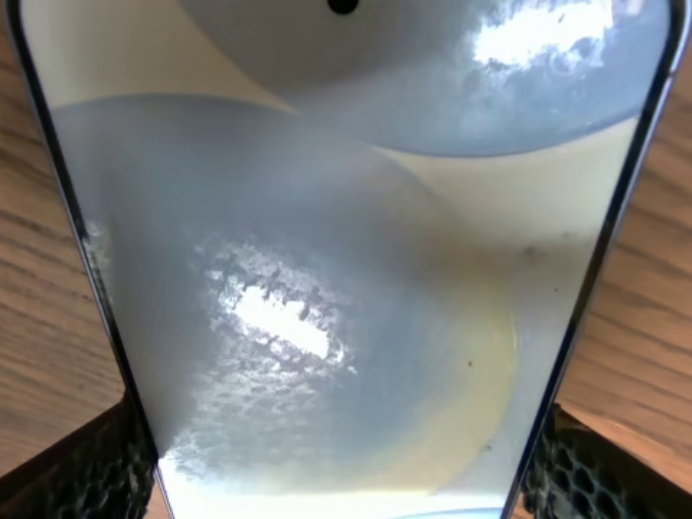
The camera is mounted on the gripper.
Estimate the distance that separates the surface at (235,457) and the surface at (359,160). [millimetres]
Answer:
It comes to 64 millimetres.
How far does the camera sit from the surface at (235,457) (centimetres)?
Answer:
Looks like 9.1 centimetres.
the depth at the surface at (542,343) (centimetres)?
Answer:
It's roughly 7.7 centimetres from the lens.
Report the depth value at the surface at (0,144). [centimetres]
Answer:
7.3 centimetres or so.
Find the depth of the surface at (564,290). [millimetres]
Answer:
Depth: 71 millimetres.
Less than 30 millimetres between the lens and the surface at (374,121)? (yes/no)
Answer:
no
